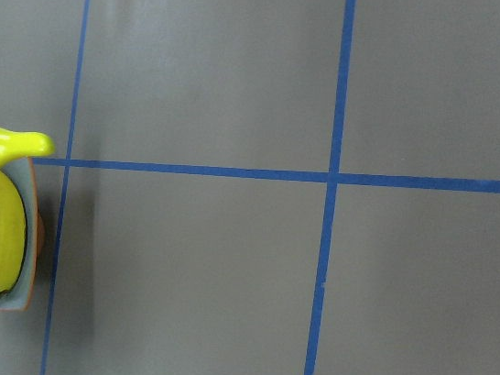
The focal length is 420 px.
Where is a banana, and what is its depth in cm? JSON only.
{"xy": [4, 234], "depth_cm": 58.5}
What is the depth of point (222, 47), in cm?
48.5
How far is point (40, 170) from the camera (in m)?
0.65
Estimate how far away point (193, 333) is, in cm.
48.3
